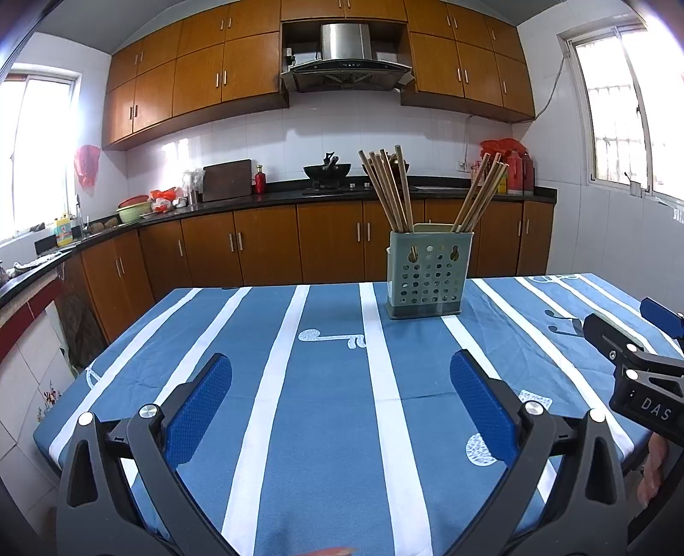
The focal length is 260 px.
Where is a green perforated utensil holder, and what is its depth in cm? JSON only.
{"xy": [428, 259], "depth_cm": 38.9}
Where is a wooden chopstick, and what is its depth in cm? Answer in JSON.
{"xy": [466, 207], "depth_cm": 35.5}
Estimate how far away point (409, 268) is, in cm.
39.4
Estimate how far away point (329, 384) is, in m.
0.291
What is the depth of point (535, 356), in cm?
29.0
